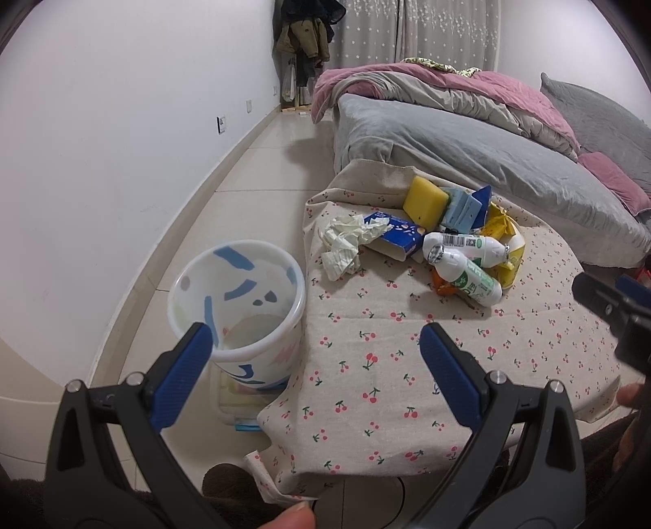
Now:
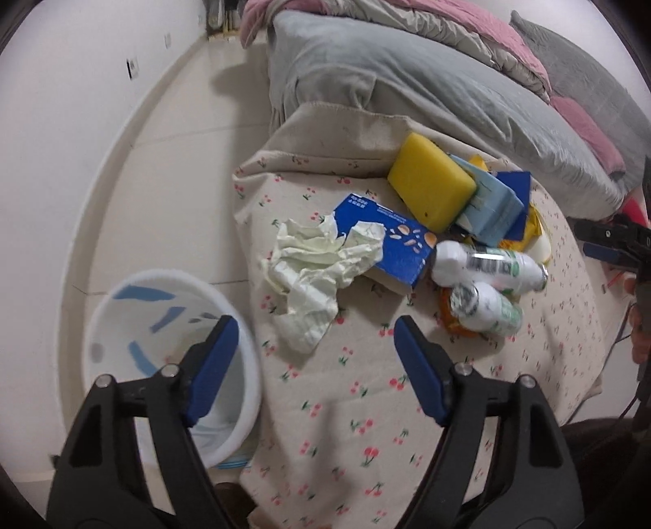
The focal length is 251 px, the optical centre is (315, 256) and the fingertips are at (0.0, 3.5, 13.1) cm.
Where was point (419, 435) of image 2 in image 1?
[412, 358]
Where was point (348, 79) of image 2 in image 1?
[377, 145]
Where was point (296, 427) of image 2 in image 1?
[321, 326]
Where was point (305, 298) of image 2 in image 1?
[340, 243]
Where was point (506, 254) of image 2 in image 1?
[473, 236]
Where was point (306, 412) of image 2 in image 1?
[330, 319]
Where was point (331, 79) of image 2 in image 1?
[367, 145]
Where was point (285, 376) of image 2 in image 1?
[321, 296]
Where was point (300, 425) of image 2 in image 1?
[324, 325]
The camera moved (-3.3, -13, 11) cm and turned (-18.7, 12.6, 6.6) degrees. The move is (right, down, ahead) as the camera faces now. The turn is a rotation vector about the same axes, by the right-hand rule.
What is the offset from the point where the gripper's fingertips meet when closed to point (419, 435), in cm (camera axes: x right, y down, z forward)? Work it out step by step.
Match in image 1: (412, 358)
Lens distortion: too large to triangulate
Depth: about 15.1 cm
Right of the camera: about 8.4 cm
Down from the camera: about 14.5 cm
From the fingertips = (right, down, depth) - fingertips = (8.4, 14.5, 15.1) - (0.0, 3.5, 13.1) = (8.4, 11.0, 2.0) cm
Between the fingers? no
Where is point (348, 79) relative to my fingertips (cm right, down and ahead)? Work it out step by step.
Match in image 1: (377, 145)
Lens distortion: too large to triangulate
Depth: about 18.6 cm
Right of the camera: about 3.0 cm
Down from the camera: about -16.0 cm
From the fingertips = (right, down, depth) - fingertips = (3.0, -16.0, 18.6) - (0.0, 3.5, 13.1) = (3.0, -19.5, 5.5) cm
Between the fingers? no
